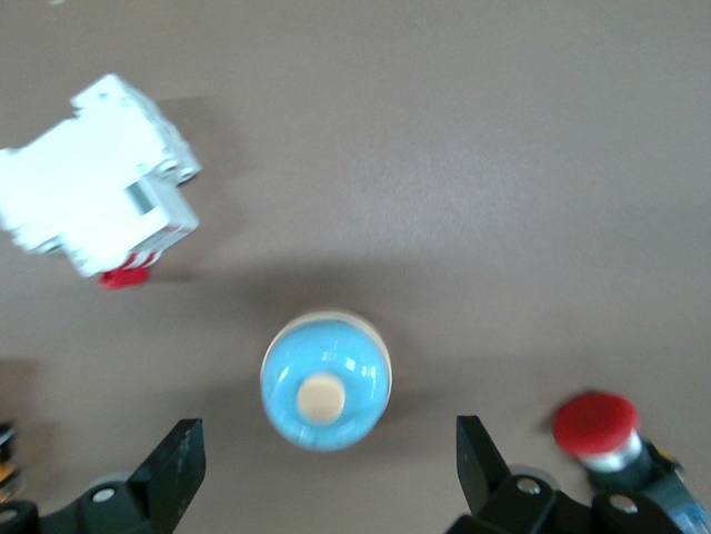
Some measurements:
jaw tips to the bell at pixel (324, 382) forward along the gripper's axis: 2 cm
